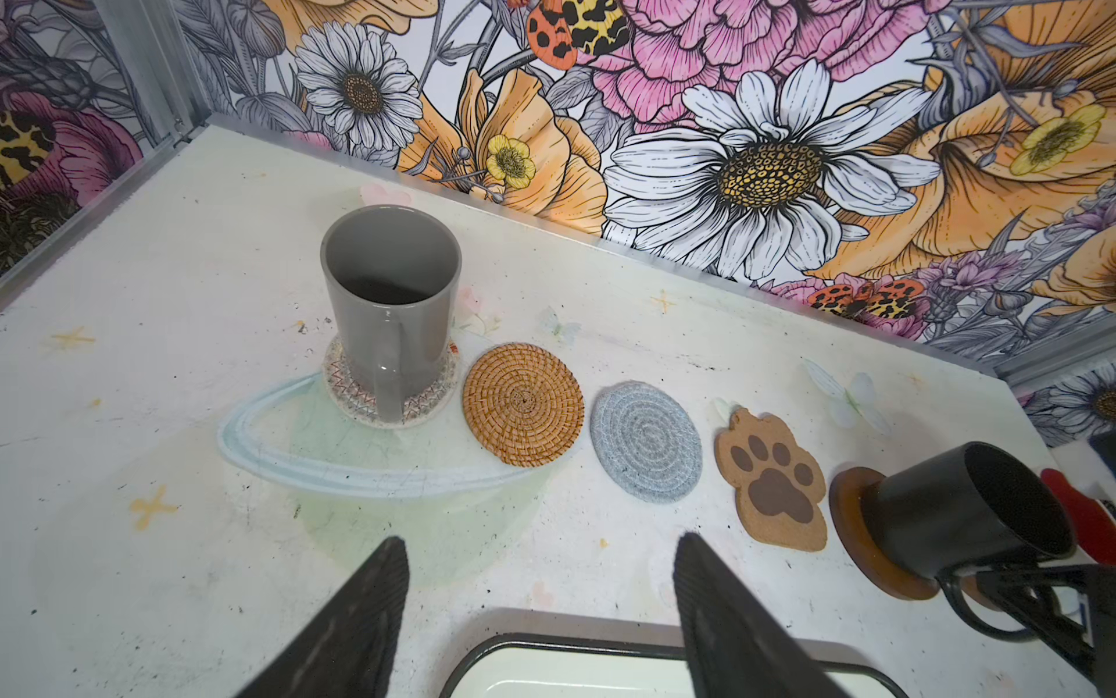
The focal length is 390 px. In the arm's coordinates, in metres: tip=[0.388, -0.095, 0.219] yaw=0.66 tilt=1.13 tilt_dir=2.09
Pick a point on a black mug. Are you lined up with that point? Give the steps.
Black mug: at (966, 508)
Where the gripper would land if it went straight down: (450, 619)
Error right in the image ≈ 0.361 m
Error up in the image ≈ 0.061 m
Image right, in the arm's axes = (cos(yaw), sin(yaw)) = (cos(0.66), sin(0.66)) = (0.790, 0.613)
Image up, in the arm's axes = (-sin(yaw), cos(yaw)) = (-0.613, 0.790)
Move = error right · image right + error up · image up = 0.361 · (0.790, 0.613) + 0.061 · (-0.613, 0.790) = (0.248, 0.269) m
New position = tip + move = (0.388, -0.095) + (0.248, 0.269) = (0.636, 0.174) m
Distance to move = √(0.248² + 0.269²) = 0.366 m
Lined up (within 0.02 m)? 0.366 ≥ 0.02, so no
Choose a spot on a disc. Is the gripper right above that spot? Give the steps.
Disc: at (855, 544)
Where the gripper would land if it went straight down: (450, 619)
Error right in the image ≈ 0.359 m
Error up in the image ≈ 0.054 m
Image right, in the arm's axes = (cos(yaw), sin(yaw)) = (cos(0.66), sin(0.66)) = (0.790, 0.613)
Image up, in the arm's axes = (-sin(yaw), cos(yaw)) = (-0.613, 0.790)
Move = error right · image right + error up · image up = 0.359 · (0.790, 0.613) + 0.054 · (-0.613, 0.790) = (0.251, 0.263) m
New position = tip + move = (0.388, -0.095) + (0.251, 0.263) = (0.639, 0.168) m
Distance to move = √(0.251² + 0.263²) = 0.364 m
Lined up (within 0.02 m)? 0.364 ≥ 0.02, so no
